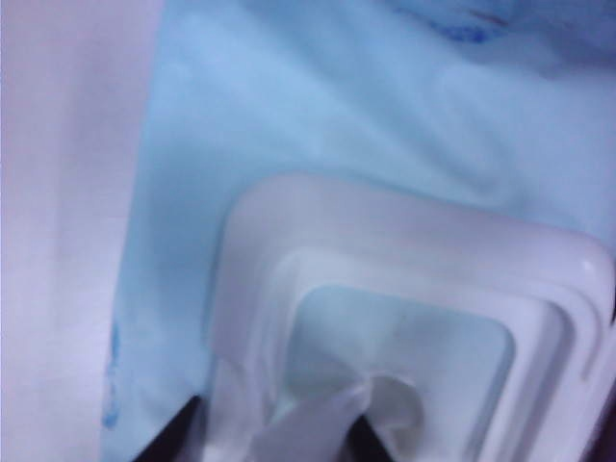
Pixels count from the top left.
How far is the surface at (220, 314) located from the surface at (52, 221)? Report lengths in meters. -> 0.06 meters
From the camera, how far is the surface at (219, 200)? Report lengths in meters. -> 0.12 meters
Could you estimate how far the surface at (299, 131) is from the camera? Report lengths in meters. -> 0.12 meters
